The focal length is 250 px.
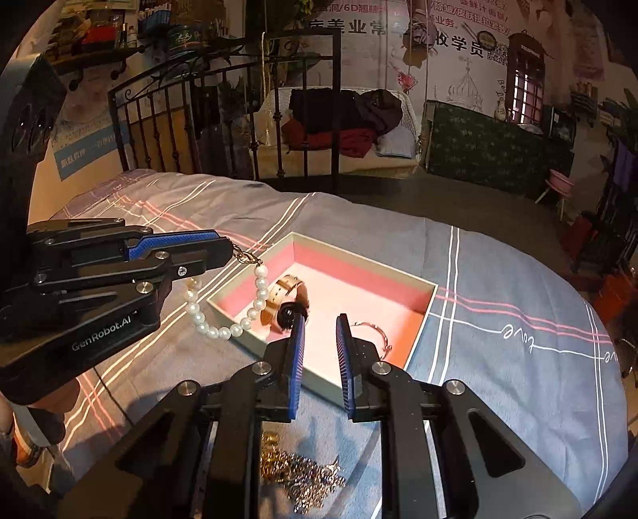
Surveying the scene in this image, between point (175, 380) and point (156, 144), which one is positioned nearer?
point (175, 380)

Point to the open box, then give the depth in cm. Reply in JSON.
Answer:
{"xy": [398, 275], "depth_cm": 26.7}

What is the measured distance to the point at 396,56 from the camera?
5.872ft

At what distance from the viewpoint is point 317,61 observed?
1.928 m

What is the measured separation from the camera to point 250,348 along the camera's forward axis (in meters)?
0.235

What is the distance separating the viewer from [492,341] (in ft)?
0.755

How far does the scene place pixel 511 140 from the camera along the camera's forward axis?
5.480 feet

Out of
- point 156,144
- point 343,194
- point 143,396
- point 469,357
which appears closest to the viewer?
point 143,396

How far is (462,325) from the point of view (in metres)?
0.256

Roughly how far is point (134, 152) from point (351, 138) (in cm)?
133.4

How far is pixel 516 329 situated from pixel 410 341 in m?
0.159

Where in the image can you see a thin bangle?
[375, 335]

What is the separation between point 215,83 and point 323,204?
61.20 inches

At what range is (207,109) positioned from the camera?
1.315m

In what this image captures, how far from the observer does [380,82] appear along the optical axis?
2.020 m

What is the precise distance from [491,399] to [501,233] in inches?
65.55

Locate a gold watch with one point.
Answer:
(285, 303)

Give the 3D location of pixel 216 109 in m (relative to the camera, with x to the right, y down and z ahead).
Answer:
(-0.732, -1.068, 1.428)

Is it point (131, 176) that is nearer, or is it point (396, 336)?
point (396, 336)

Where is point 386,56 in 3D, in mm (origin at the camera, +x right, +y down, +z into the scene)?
(705, -2056, 1815)

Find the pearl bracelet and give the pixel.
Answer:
(223, 329)
